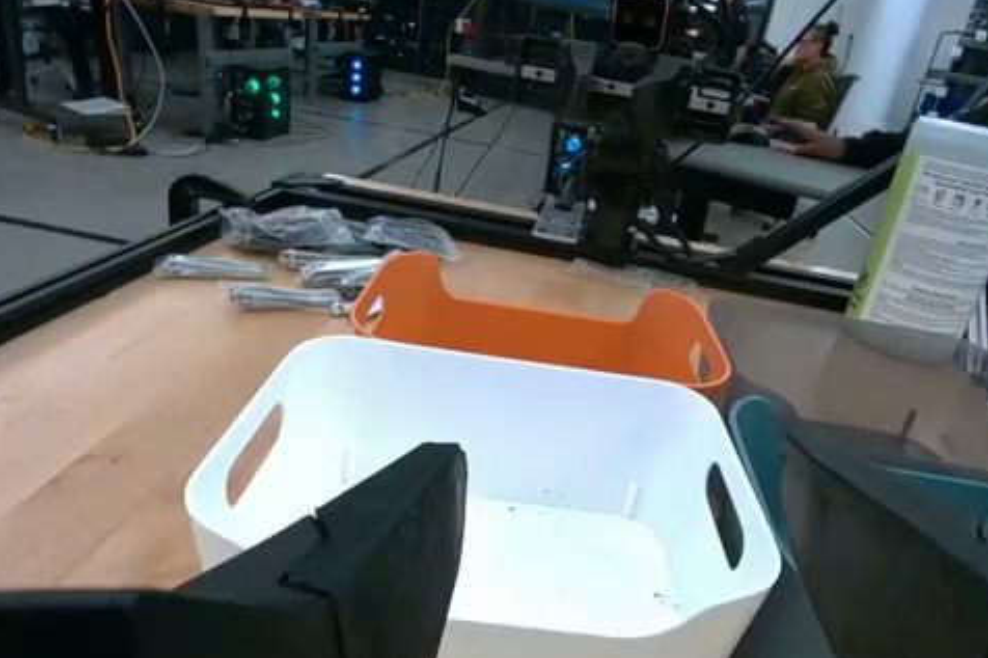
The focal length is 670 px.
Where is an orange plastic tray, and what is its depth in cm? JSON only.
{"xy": [663, 347], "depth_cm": 45.4}
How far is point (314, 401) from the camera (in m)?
0.302
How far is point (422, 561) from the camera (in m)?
0.081
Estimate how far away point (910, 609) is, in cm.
7.2
